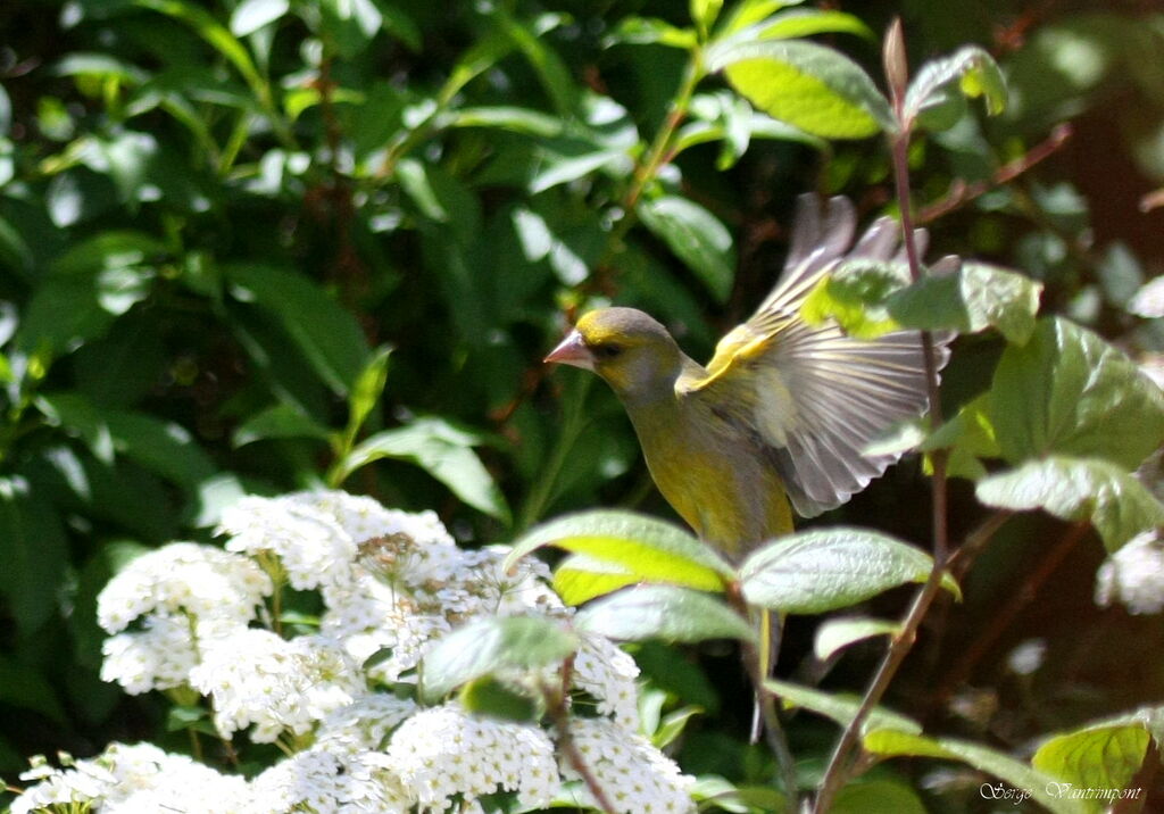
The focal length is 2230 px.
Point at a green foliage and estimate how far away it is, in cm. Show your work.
Position in the image: (831, 570)
Endpoints: (740, 579), (931, 561)
Span in the image = sqrt((931 - 740)^2 + (579 - 561)^2) = 192 px
Physical span ≈ 6.3 cm
Depth = focal length * physical span / span in the image = 2230 * 6.3 / 192 = 73.2 cm
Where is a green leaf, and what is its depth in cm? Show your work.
Position in the image: (632, 547)
Endpoints: (525, 533), (732, 571)
Span in the image = sqrt((732 - 525)^2 + (571 - 533)^2) = 210 px
Physical span ≈ 6.8 cm
Depth = focal length * physical span / span in the image = 2230 * 6.8 / 210 = 72.2 cm
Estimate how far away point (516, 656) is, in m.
0.675
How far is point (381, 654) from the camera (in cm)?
92.2
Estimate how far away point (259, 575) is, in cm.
95.9
